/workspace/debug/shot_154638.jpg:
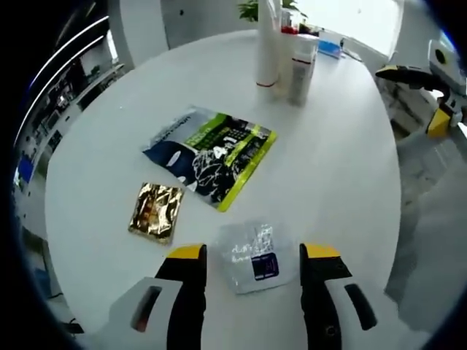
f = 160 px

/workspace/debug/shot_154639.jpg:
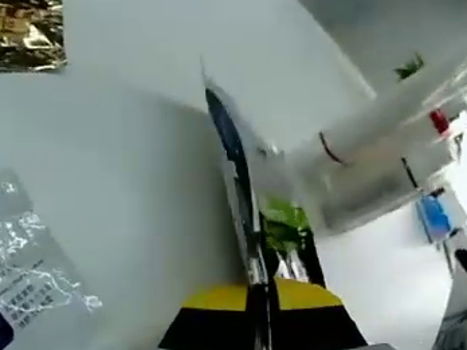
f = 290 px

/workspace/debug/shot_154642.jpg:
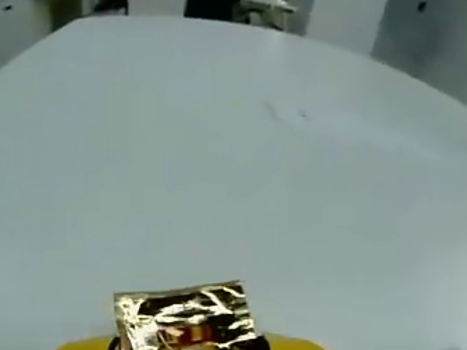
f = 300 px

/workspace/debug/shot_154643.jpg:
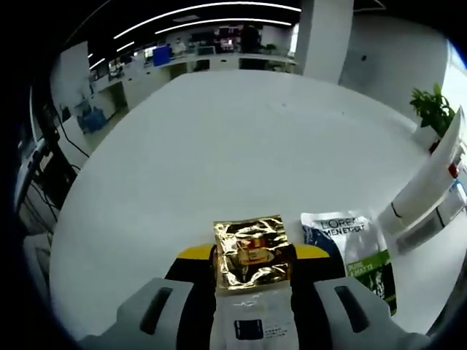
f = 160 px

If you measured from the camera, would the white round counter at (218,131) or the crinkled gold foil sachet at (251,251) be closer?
The crinkled gold foil sachet.
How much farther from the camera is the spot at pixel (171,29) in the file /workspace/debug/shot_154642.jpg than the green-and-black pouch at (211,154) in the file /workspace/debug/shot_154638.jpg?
17.6 inches.
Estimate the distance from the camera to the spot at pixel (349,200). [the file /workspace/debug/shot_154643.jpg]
6.8 inches.
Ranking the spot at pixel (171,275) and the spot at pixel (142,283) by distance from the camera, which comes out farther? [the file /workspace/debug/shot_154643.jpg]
The spot at pixel (142,283).
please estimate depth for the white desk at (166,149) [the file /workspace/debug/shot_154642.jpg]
10.0 inches.
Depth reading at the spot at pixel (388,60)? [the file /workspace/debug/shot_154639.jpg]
84.5 inches.
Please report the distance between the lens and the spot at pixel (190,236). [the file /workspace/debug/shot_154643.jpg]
5.5 inches.
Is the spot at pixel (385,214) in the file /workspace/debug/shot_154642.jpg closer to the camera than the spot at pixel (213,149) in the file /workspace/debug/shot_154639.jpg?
No.
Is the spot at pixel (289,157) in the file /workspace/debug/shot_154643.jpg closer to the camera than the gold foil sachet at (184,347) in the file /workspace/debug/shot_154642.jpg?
No.
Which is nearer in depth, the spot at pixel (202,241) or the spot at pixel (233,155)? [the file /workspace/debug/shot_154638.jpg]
The spot at pixel (202,241).
